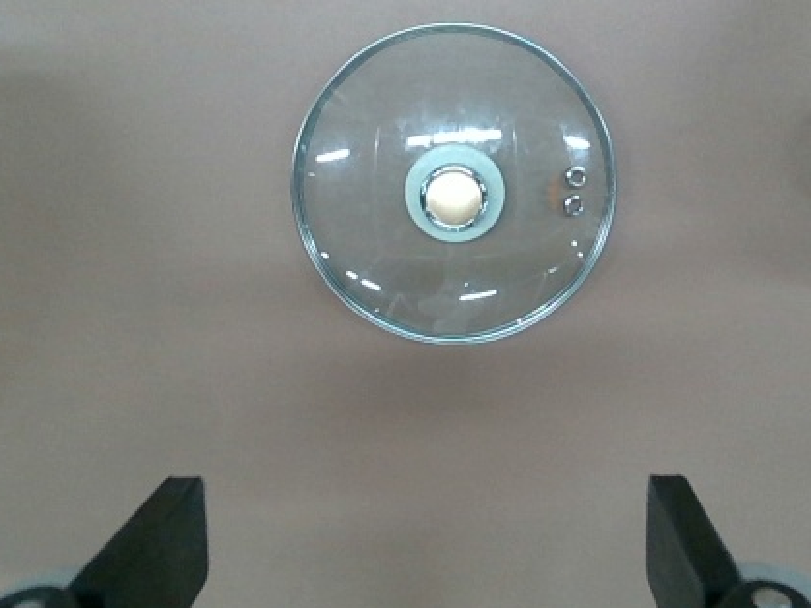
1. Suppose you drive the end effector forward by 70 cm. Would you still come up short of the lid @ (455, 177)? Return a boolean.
False
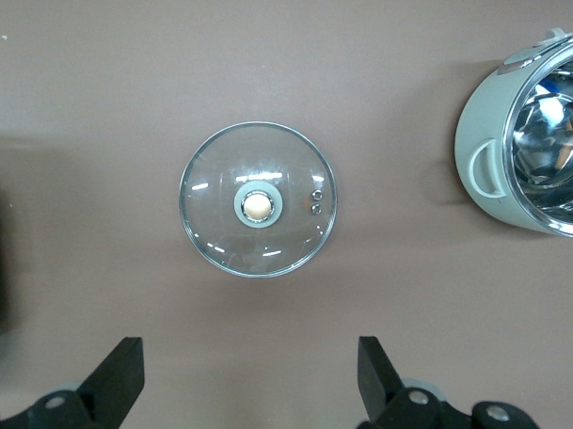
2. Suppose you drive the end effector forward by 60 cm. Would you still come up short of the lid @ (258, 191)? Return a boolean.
False
